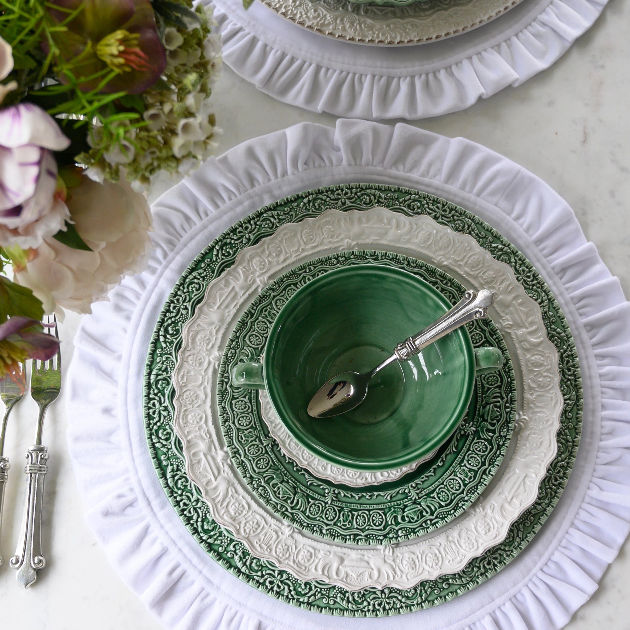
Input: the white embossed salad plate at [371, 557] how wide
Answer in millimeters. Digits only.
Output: 273
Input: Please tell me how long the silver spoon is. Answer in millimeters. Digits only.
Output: 153
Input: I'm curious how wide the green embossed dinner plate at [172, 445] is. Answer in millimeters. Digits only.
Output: 314
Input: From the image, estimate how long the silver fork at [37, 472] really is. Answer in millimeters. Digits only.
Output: 210
